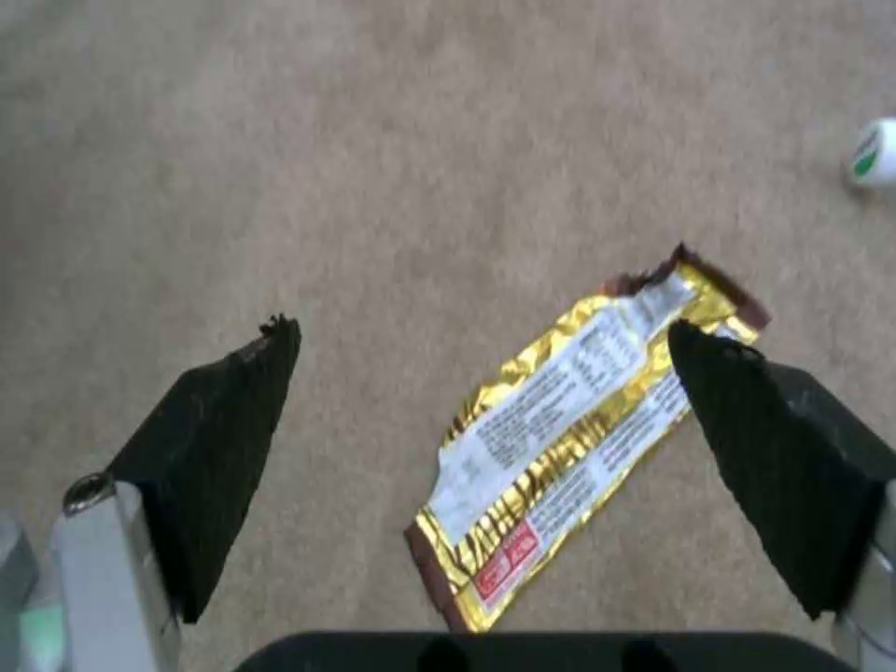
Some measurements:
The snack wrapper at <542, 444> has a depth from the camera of 21.5 cm.
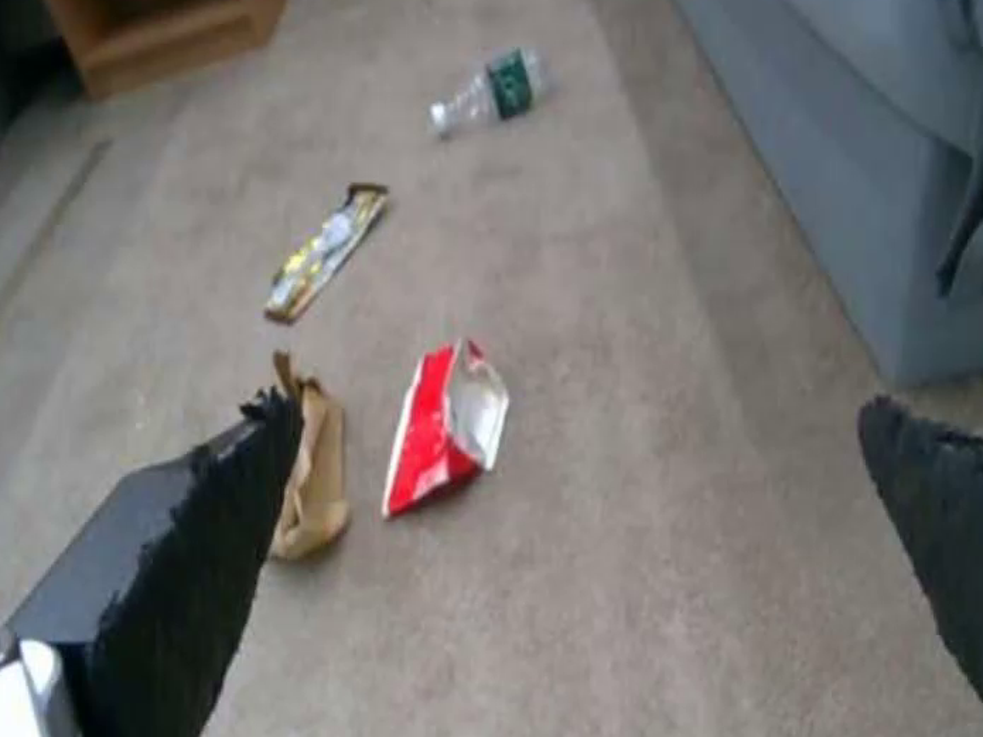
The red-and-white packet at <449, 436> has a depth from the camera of 59.6 cm.
